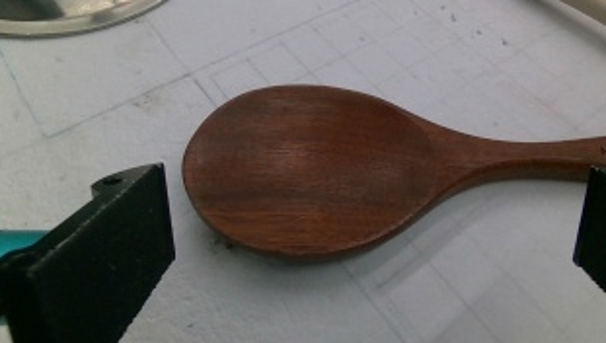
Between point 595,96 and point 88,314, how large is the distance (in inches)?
8.70

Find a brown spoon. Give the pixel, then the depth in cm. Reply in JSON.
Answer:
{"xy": [328, 166], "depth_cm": 15.7}

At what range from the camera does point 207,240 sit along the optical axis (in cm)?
15.3

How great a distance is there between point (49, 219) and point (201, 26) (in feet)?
0.372

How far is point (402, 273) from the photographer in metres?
0.146

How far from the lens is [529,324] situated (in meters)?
0.137

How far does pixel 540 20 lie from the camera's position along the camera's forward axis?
221 millimetres

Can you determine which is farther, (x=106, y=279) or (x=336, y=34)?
(x=336, y=34)

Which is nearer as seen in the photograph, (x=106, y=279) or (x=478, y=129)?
(x=106, y=279)

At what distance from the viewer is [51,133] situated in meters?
0.177

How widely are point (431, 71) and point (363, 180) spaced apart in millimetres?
80

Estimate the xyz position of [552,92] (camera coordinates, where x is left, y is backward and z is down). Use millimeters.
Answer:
(-119, -193, -38)

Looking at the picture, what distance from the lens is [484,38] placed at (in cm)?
21.3

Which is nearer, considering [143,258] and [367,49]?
[143,258]

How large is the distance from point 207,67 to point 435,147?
11.0 centimetres

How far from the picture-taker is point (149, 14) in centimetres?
21.7

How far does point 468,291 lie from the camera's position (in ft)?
0.470

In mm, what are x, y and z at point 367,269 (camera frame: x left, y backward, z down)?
(-23, -147, 34)
